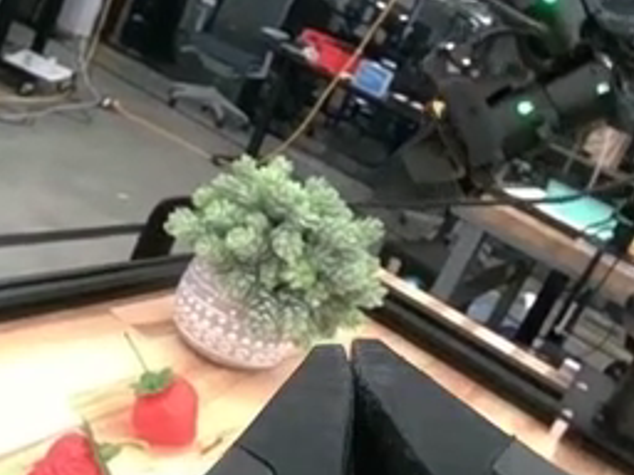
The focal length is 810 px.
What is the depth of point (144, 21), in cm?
504.7
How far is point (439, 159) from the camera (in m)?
0.616
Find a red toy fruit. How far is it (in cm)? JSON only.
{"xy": [167, 394], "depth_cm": 44.2}
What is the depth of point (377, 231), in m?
0.569
